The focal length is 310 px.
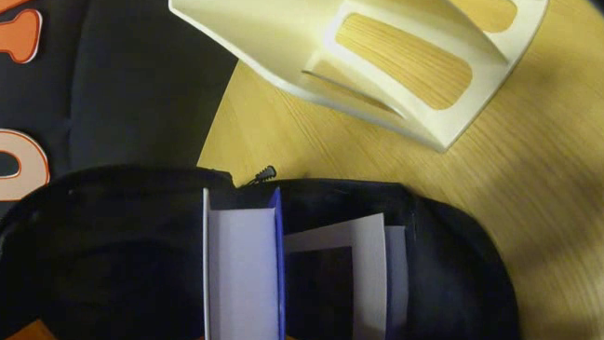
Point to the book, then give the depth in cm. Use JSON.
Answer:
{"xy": [242, 321], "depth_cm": 11.4}

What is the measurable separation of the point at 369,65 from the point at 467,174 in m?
0.148

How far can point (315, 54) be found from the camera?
1.076 ft

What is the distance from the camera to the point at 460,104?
0.188 metres

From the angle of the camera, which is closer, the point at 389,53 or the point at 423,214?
the point at 423,214

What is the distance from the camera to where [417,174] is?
0.216 meters

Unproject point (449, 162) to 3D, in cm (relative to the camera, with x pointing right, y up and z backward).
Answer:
(10.4, 1.0, -19.4)

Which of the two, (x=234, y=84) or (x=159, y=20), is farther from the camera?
(x=234, y=84)

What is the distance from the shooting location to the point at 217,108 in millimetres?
636

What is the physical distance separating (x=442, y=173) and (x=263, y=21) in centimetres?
23.9

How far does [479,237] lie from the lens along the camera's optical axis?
15.9 cm

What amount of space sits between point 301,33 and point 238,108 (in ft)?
0.857

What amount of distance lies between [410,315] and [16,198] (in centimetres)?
87.1

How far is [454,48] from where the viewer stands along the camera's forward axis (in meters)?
0.191

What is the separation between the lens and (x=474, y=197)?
17.3 centimetres

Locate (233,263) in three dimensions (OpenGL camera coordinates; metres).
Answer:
(-0.030, -0.048, -0.126)

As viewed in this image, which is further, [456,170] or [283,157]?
[283,157]

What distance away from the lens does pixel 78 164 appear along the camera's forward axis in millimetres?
546
